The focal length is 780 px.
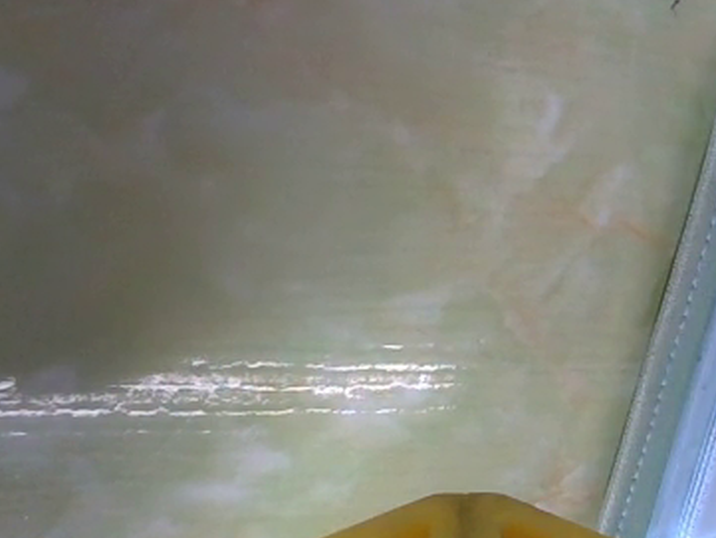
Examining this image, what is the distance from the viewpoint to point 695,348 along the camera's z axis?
0.14 meters

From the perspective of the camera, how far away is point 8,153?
0.09 m

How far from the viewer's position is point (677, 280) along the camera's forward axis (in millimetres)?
138

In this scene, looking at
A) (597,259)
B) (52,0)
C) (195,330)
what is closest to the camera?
(52,0)

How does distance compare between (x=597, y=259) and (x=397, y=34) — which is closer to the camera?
(x=397, y=34)

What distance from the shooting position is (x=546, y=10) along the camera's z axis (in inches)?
4.43

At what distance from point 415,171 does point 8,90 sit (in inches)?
2.08

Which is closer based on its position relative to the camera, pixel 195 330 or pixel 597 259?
pixel 195 330

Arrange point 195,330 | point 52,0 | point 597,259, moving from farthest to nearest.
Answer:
point 597,259, point 195,330, point 52,0

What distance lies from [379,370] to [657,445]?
0.212 ft

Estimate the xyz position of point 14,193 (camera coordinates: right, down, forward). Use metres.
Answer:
(-0.039, -0.009, 0.095)

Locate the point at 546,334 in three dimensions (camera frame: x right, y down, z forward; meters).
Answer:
(0.034, 0.012, 0.137)

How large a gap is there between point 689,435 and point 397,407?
64mm

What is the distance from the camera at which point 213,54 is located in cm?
9.8

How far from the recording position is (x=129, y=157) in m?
0.10

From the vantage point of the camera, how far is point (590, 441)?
0.498 ft

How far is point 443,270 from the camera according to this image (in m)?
0.12

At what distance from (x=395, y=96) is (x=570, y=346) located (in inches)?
2.35

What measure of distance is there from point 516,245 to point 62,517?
7.8 cm

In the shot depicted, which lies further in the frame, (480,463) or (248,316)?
(480,463)

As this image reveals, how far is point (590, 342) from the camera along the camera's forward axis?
14.2 centimetres

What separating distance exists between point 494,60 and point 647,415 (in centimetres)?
8.0

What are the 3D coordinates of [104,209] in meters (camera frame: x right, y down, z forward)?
(-0.031, -0.007, 0.100)
